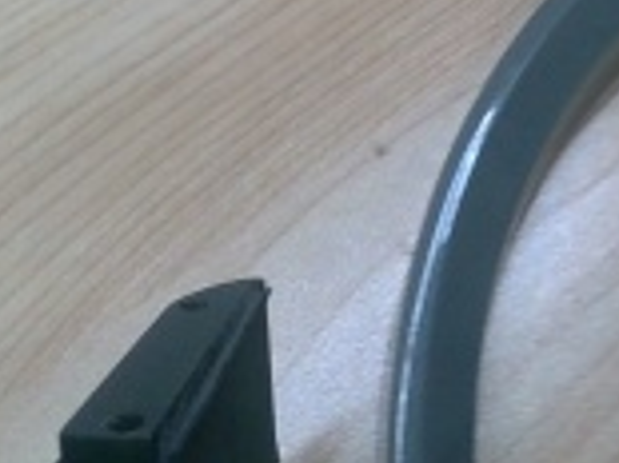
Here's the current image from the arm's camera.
Input: For pixel (393, 441) and pixel (113, 325), whose distance to the camera is larger?
Output: Pixel (113, 325).
Input: Between pixel (549, 429) and pixel (153, 81), how much farther out is the latter? Use mm.
Output: 34 mm.
Input: Estimate how far from the lens pixel (309, 9) is. Use mm.
Output: 167 mm.
Input: Is the distance from the camera to pixel (529, 165) smaller than the distance from the camera to pixel (221, 313)? Return a boolean.
Output: False
